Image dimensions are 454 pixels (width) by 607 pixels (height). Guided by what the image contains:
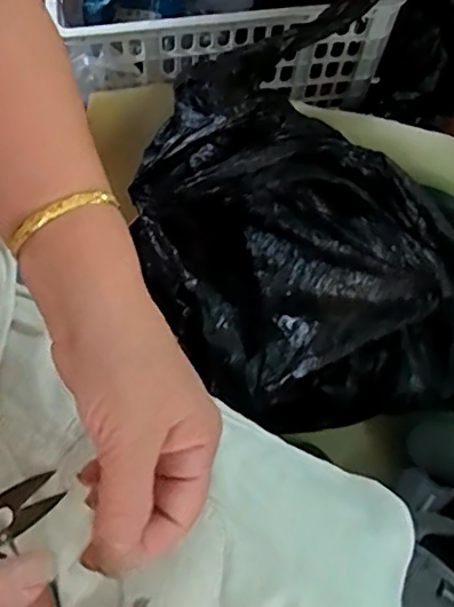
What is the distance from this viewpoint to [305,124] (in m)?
0.640

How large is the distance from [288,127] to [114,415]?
429 millimetres

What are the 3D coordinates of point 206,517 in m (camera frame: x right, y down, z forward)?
(-0.012, 0.110, 0.387)

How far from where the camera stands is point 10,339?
0.425m

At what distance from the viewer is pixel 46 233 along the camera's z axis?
0.312m

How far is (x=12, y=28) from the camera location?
31.3 cm

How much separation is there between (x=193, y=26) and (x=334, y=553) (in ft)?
2.123

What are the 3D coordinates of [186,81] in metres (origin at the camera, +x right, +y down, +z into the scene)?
(-0.050, -0.276, 0.760)

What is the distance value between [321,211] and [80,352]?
42.7cm

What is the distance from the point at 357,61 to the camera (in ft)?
3.007

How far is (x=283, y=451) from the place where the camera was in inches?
17.56

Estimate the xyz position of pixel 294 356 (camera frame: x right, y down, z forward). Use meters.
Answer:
(0.064, 0.045, 0.656)

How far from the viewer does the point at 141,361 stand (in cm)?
30.3

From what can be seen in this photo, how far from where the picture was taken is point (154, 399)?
303mm

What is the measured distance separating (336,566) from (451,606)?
0.222 meters

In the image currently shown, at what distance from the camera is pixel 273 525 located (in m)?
0.388
